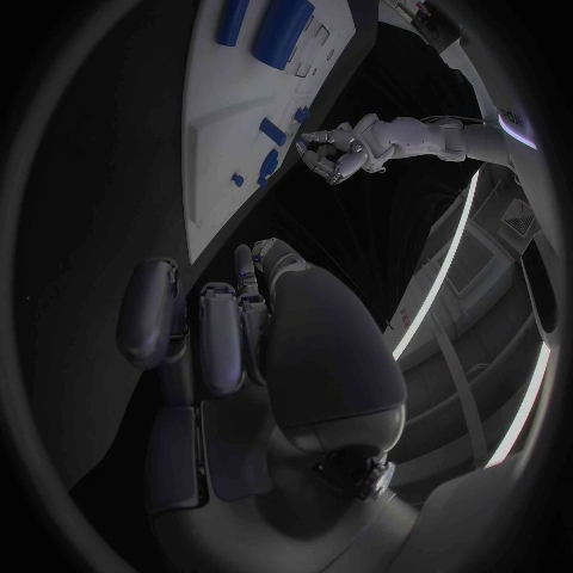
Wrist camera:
- Say the depth of pixel [369, 305]. Measure in cm.
- 107.8 cm, roughly.
- Guess how far pixel [278, 114] is from the lens. Measure in cm.
- 20.3 cm, roughly.
- I wonder if pixel [382, 189] is further away from the camera than pixel [402, 289]. Write 1 for yes and 0 for no.
- 0
- What's the range from the camera to pixel [364, 267] in cm?
- The depth is 96.3 cm.
- Is the separation between pixel [427, 278] and the camera under 99 cm? Write 1 for yes and 0 for no.
- 0
- Pixel [312, 246]: less than 40 cm from camera? Write 1 for yes and 0 for no.
- 0
